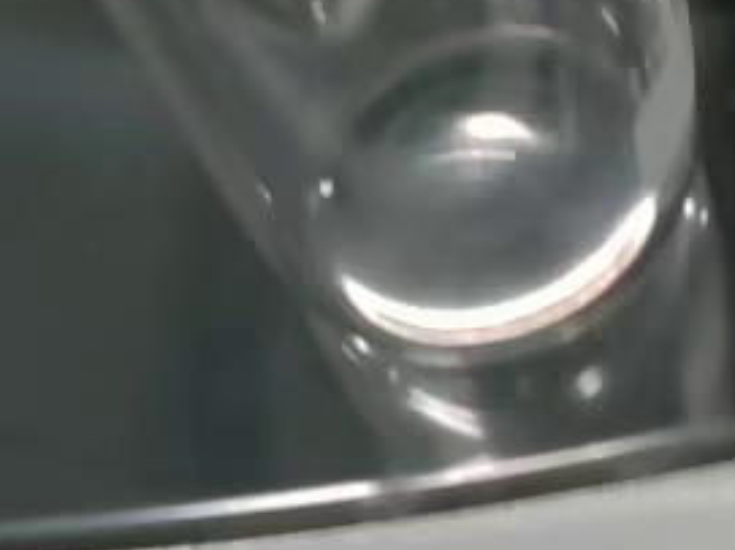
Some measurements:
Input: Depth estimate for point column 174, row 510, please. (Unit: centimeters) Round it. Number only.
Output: 18
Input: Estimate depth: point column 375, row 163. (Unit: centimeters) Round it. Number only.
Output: 20
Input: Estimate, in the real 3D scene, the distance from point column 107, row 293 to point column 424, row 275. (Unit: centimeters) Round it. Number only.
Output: 4
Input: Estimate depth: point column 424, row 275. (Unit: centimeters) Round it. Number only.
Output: 19
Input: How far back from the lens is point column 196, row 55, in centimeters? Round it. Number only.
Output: 22
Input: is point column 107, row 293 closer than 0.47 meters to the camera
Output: yes
